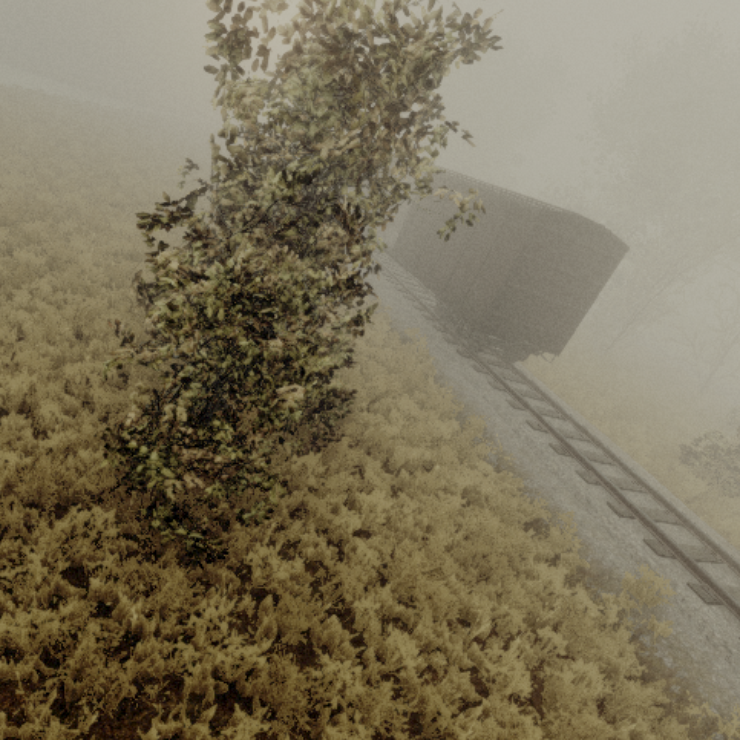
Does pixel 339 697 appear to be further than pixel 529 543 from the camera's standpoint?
No

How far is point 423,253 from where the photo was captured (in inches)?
759

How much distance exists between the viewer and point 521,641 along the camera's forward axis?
6749 mm

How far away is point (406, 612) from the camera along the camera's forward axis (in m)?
6.36

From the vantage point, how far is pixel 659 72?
34528 millimetres

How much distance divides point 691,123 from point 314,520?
109ft

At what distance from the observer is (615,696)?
677 centimetres

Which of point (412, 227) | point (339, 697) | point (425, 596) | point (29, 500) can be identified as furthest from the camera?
point (412, 227)

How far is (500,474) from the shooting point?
10522 mm

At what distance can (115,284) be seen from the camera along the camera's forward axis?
11588mm

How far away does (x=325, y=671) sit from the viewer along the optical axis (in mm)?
4819

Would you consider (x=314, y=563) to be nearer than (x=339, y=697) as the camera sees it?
No

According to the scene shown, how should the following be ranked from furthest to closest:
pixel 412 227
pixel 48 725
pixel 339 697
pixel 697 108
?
pixel 697 108, pixel 412 227, pixel 339 697, pixel 48 725

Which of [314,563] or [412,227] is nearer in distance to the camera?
[314,563]

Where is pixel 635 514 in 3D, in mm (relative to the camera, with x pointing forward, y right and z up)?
(10714, 5525, -3070)

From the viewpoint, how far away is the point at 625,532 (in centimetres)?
1004

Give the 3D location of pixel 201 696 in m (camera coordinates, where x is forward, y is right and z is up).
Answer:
(4.51, -1.68, -3.25)

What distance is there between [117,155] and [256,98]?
24.4 meters
